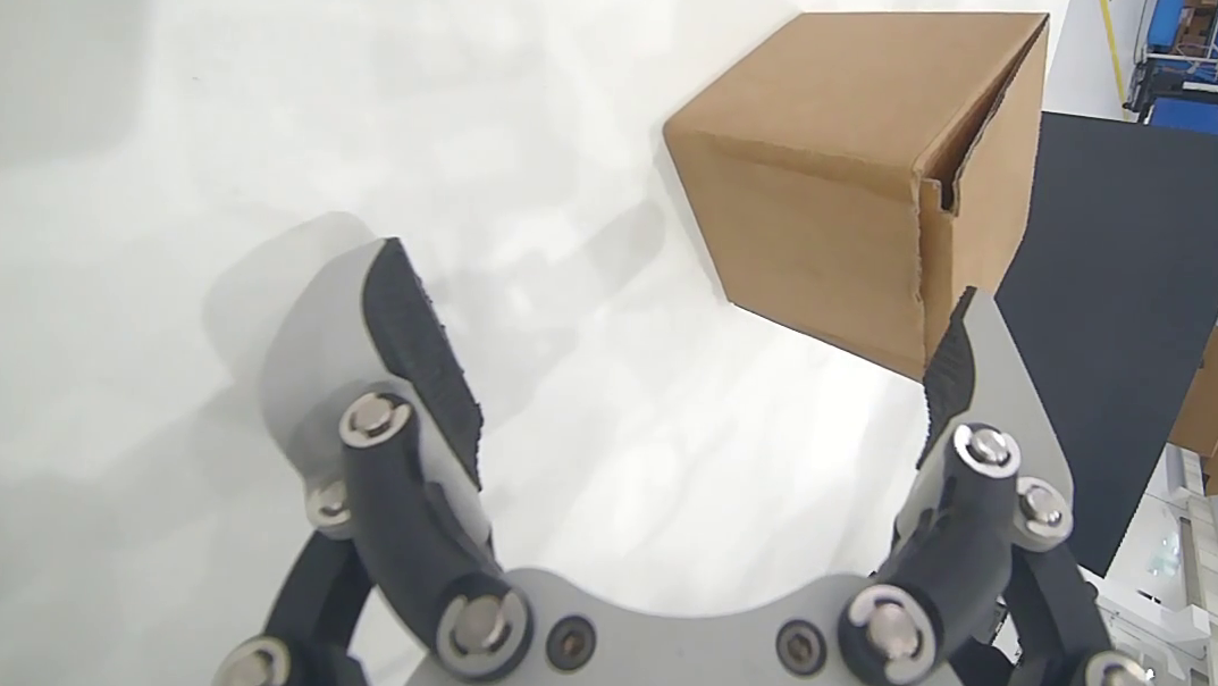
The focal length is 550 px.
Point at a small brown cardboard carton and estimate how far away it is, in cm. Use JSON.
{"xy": [857, 165], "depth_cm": 11.6}
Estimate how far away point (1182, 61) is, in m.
5.224
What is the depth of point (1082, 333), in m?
0.891
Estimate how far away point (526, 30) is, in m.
0.124
